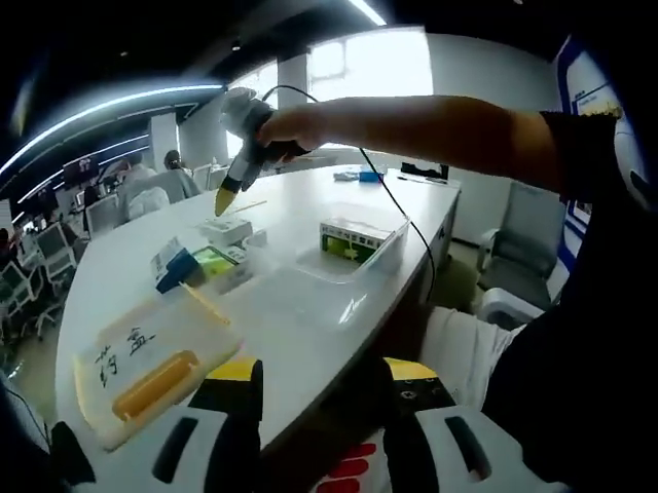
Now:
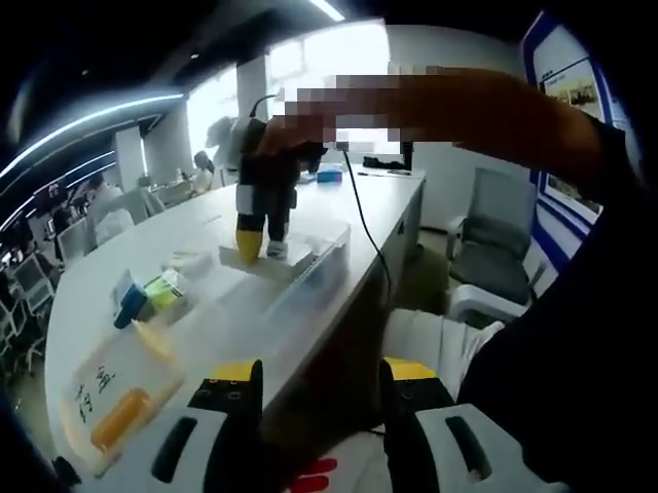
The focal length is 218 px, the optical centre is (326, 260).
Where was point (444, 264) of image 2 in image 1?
[473, 275]
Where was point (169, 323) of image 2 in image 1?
[221, 290]
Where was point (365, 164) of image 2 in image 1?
[403, 170]
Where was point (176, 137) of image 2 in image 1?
[213, 126]
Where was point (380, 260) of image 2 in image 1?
[429, 256]
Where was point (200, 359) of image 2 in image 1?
[261, 327]
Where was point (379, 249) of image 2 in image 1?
[428, 245]
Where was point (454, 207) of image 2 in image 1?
[487, 221]
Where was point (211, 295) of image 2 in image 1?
[271, 267]
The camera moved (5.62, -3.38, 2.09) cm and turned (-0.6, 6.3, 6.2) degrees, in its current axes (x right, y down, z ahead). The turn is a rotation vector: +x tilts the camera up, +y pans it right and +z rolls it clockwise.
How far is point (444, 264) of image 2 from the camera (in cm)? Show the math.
Match in image 1: (473, 275)
Lens distortion: too large to triangulate
Estimated depth ≈ 156.7 cm
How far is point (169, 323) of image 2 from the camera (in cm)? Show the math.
Match in image 1: (221, 290)
Lens distortion: too large to triangulate
Estimated depth ≈ 25.5 cm
